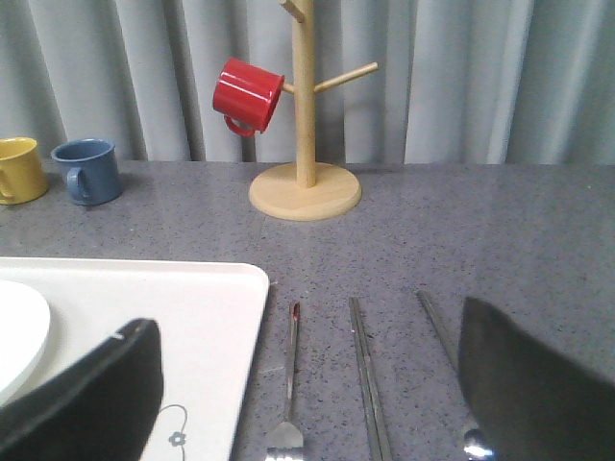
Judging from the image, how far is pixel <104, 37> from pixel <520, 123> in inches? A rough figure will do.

24

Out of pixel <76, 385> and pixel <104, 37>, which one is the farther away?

pixel <104, 37>

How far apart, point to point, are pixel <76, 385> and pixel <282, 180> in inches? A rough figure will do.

22

